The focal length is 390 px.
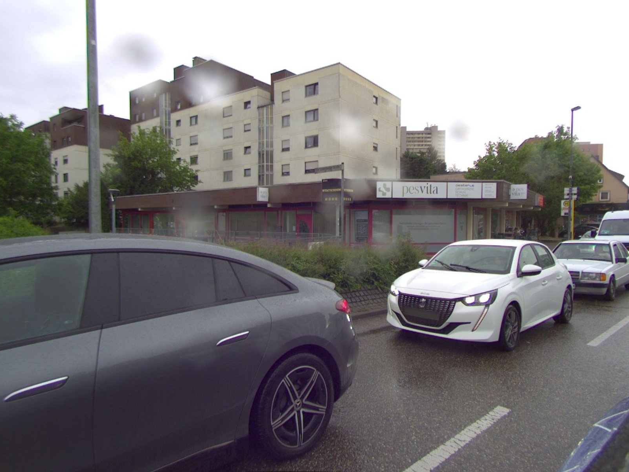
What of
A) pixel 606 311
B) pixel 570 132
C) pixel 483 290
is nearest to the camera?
pixel 483 290

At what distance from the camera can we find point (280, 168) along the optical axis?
1783 inches

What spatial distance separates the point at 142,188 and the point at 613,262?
37831 millimetres

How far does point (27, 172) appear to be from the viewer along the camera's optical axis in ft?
117

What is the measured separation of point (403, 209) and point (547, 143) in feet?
93.9

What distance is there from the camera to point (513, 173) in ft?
132

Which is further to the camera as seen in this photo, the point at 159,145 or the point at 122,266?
the point at 159,145

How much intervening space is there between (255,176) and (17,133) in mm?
24101

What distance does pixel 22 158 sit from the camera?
40534 mm

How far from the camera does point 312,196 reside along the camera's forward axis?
883 inches

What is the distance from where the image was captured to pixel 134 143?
37979mm

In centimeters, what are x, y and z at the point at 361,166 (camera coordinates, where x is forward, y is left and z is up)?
(4425, -526, 752)

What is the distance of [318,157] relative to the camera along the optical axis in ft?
138

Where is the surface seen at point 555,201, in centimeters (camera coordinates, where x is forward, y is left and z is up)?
(4007, -2386, 331)

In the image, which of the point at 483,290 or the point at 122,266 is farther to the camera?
the point at 483,290

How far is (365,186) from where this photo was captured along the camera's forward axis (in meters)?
20.4

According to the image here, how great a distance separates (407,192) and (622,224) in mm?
8875

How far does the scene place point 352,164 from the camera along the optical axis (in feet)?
140

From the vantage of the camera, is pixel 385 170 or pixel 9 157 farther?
pixel 385 170

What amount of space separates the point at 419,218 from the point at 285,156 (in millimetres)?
25704

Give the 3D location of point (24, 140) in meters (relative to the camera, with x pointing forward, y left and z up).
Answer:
(35.27, 27.34, 8.68)

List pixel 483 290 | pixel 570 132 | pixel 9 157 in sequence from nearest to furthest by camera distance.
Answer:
pixel 483 290 → pixel 9 157 → pixel 570 132

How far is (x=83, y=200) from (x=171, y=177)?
22819 mm
